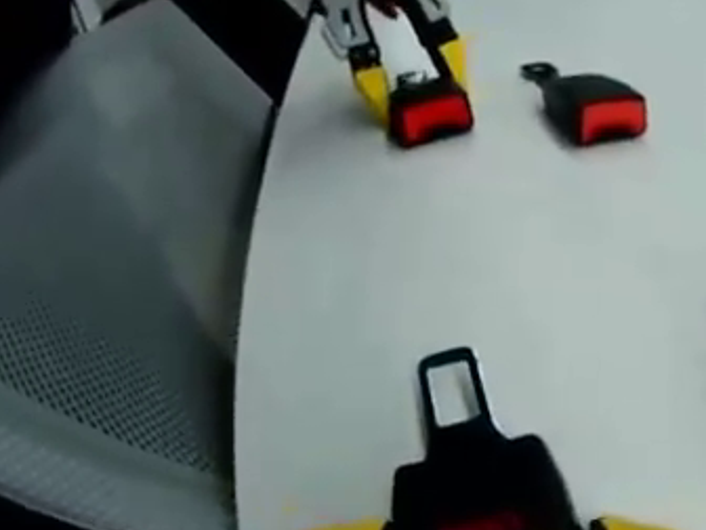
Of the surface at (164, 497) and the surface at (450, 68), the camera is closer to the surface at (164, 497).
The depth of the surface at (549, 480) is 10.1 centimeters.
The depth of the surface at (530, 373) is 14.3 centimeters.
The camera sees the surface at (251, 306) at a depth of 22.4 centimeters.
